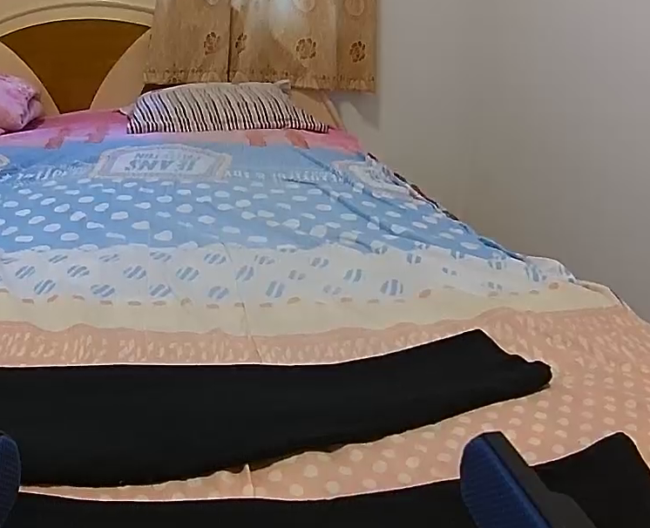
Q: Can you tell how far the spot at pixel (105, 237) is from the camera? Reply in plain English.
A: I'd estimate 0.75 m.
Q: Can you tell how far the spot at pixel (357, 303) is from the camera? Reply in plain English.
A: I'd estimate 0.62 m.
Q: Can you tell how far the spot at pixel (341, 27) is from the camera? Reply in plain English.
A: I'd estimate 1.91 m.
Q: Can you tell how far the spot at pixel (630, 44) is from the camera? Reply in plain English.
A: I'd estimate 1.24 m.
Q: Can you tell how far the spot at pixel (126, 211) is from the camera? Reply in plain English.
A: I'd estimate 0.86 m.
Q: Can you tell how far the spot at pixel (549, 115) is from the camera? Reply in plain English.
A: I'd estimate 1.68 m.
